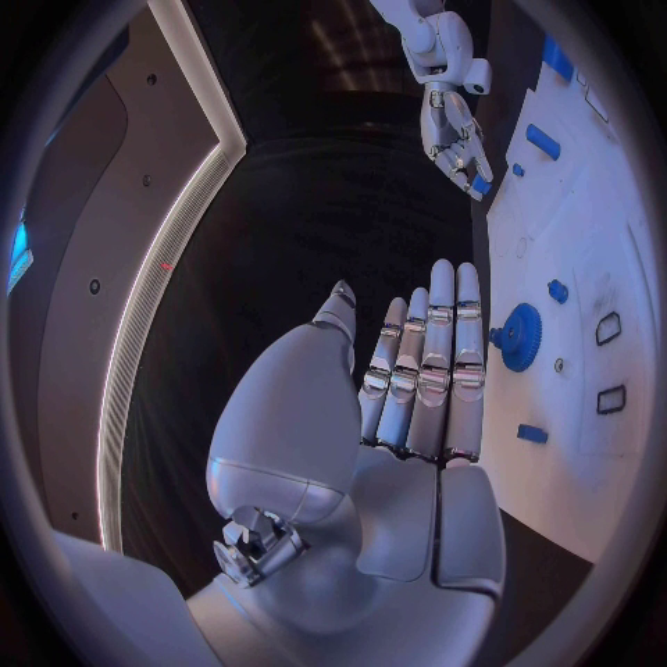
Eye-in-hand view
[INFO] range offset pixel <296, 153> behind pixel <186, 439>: 0.34 m
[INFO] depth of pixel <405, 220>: 0.67 m
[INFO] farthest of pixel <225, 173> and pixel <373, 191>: pixel <225, 173>
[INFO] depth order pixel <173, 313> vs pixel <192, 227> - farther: pixel <192, 227>
